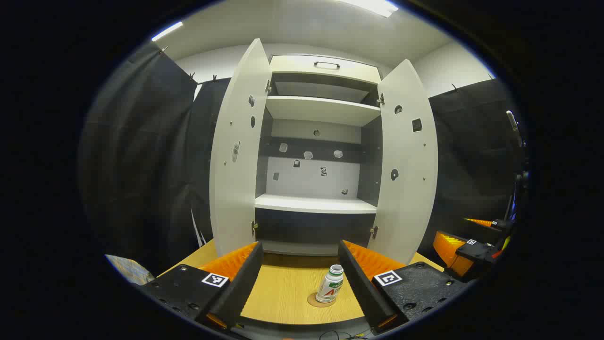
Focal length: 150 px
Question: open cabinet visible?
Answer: Yes

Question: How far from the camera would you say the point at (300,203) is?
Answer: Roughly 580 mm

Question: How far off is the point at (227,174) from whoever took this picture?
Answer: Roughly 302 mm

